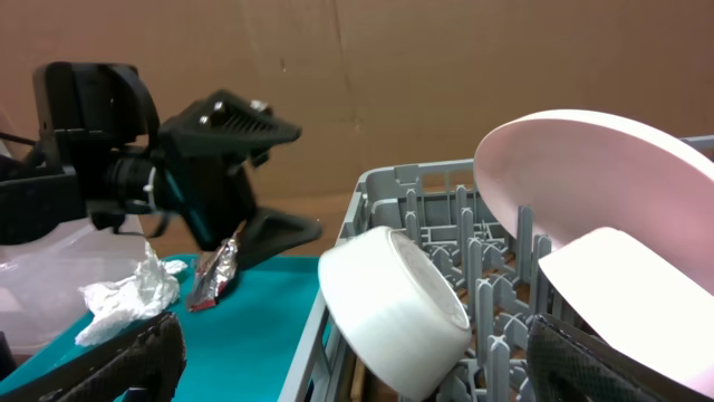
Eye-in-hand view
Tell me how far into the scene the point at column 194, row 325 sits, measured from the camera.
A. 0.386 m B. 0.807 m
A
Can you estimate how far the point at column 242, row 328 is from the point at column 450, row 166?
A. 0.289 m B. 0.613 m
A
How far into the scene is the point at column 242, row 328, counting from the camera?
A. 0.768 m B. 0.369 m C. 0.177 m D. 0.085 m
B
How far off is the point at column 99, row 238 from the point at column 552, row 30?
A. 0.633 m B. 0.972 m
A
